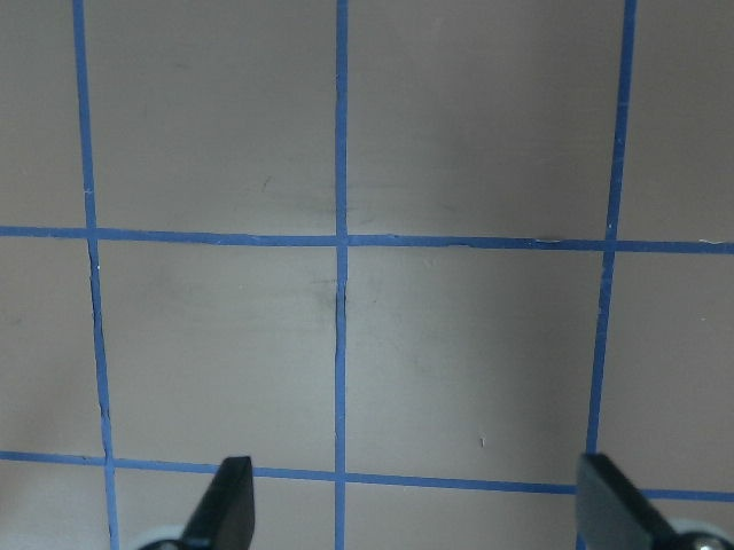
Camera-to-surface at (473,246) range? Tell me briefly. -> I'd estimate 0.483 m.
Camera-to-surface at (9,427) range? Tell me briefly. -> I'd estimate 0.552 m.
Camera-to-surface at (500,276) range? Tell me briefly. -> I'd estimate 0.485 m.
